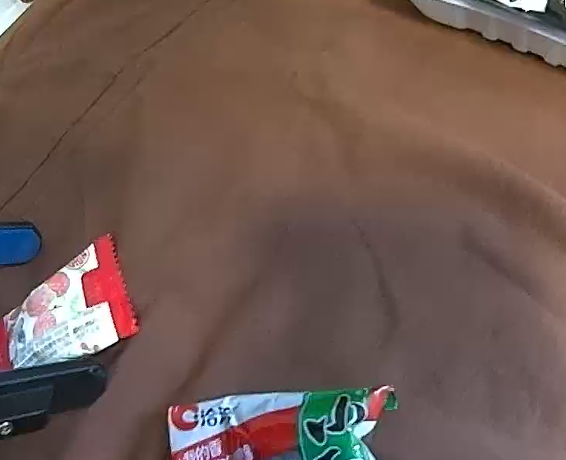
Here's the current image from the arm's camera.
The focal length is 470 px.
pixel (x=396, y=31) depth value ... 0.209 m
pixel (x=268, y=283) range from camera ... 0.154 m
lens-to-pixel (x=215, y=6) distance ... 0.257 m
distance between pixel (x=193, y=48) and pixel (x=250, y=276) ... 0.145 m
line length pixel (x=374, y=73) to pixel (x=505, y=168) ... 0.071 m
